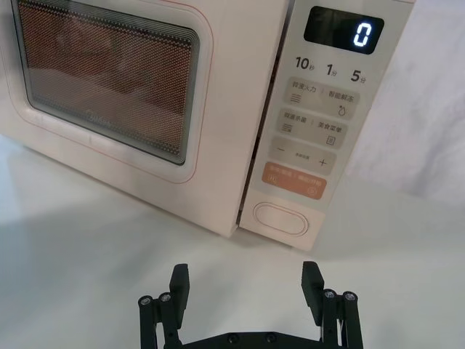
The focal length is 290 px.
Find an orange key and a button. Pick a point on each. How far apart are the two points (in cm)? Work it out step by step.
Orange key: at (294, 184), depth ≈ 27.3 cm
Button: at (282, 217), depth ≈ 29.2 cm
Difference across the image ≈ 3.5 cm
Depth difference = 29.2 - 27.3 = 1.9 cm
Straight-line distance = sqrt(difference across the image^2 + depth difference^2) = sqrt(3.5^2 + 1.9^2) = 4.0 cm
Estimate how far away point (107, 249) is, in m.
0.27
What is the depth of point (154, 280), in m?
0.25
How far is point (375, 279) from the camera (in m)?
0.30
